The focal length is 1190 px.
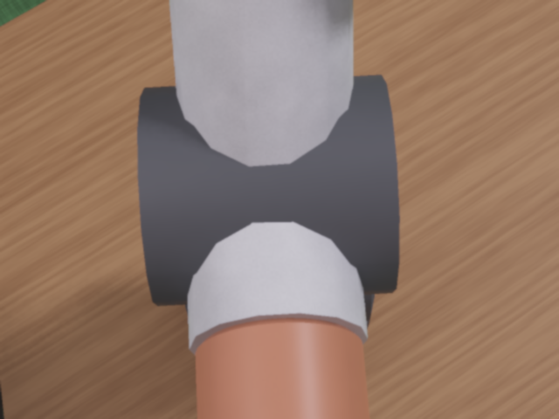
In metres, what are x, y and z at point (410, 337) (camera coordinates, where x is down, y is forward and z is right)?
(0.085, 0.790, 0.087)

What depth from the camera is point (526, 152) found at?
838 mm

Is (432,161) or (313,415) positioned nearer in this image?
(313,415)

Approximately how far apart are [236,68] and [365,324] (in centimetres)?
11.9

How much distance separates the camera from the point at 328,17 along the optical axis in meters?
0.451

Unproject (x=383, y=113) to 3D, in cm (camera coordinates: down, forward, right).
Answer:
(-3.8, 47.8, 4.2)

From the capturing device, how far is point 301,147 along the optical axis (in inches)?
18.48

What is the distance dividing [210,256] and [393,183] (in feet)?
0.257

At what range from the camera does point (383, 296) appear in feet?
2.628

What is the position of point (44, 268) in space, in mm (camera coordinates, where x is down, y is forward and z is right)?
(40, 812, -161)

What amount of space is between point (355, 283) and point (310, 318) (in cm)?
2.9

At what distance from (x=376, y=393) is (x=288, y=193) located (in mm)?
337

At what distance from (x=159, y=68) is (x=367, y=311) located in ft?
0.935

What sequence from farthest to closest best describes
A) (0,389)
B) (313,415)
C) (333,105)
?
(0,389) → (333,105) → (313,415)

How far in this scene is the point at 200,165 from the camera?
18.52 inches

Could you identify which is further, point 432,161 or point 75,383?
point 432,161

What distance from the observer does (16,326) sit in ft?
2.616

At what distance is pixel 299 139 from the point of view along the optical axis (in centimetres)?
46.7

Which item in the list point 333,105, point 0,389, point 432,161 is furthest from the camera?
point 432,161

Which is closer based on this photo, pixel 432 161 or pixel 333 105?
pixel 333 105

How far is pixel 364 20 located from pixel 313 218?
17.15 inches

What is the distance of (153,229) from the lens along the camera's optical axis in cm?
47.0

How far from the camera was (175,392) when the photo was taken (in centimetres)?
77.9
